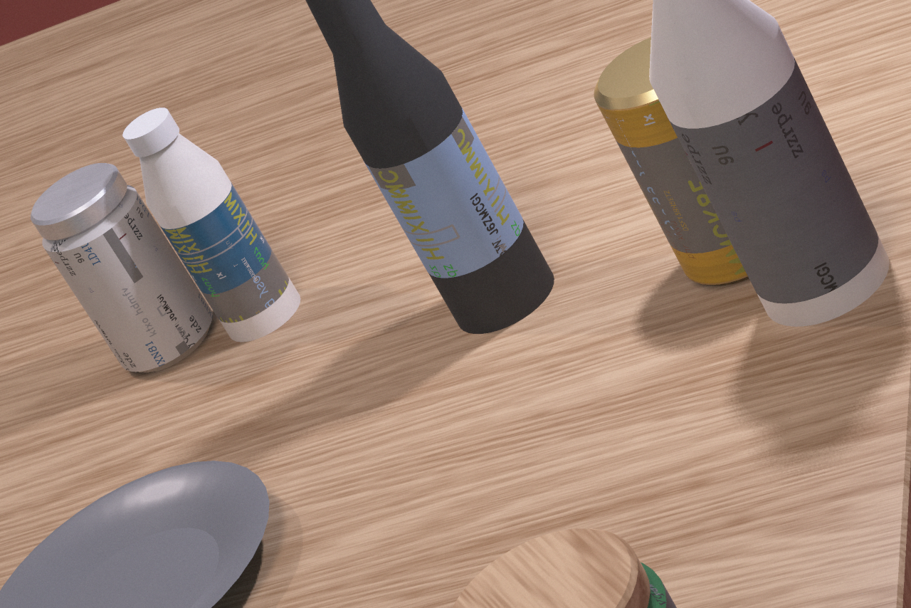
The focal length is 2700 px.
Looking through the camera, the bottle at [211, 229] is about 1.56 m away.
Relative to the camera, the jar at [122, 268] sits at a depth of 1.59 m.
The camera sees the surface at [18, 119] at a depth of 2.08 m.
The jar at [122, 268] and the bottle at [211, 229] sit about 0.06 m from each other.
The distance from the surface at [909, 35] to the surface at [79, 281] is 0.50 m.
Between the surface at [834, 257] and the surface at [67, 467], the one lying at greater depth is the surface at [67, 467].
